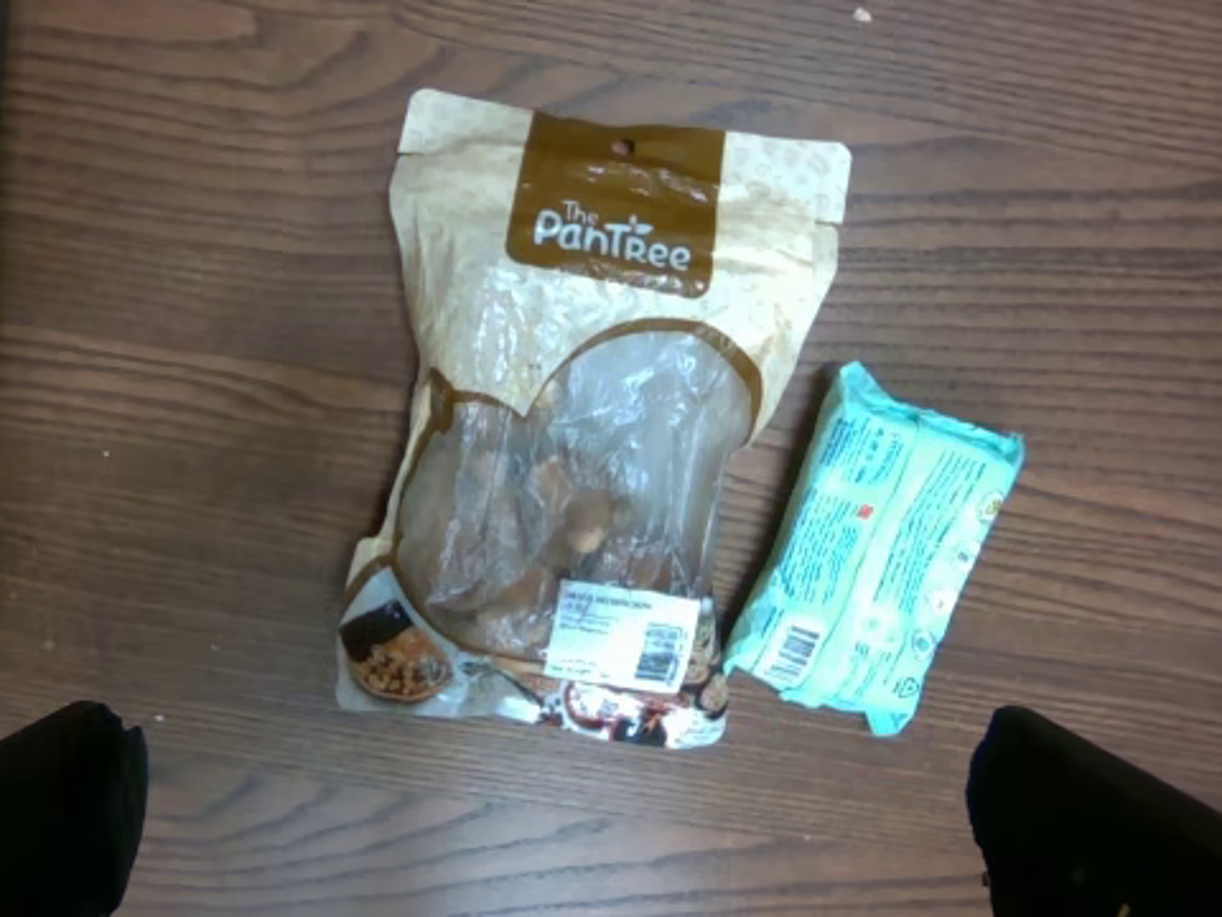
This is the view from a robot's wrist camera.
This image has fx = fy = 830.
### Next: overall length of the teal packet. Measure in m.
It's 0.118 m long.

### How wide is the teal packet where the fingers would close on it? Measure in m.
0.071 m, roughly.

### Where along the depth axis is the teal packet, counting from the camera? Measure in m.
0.292 m from the camera.

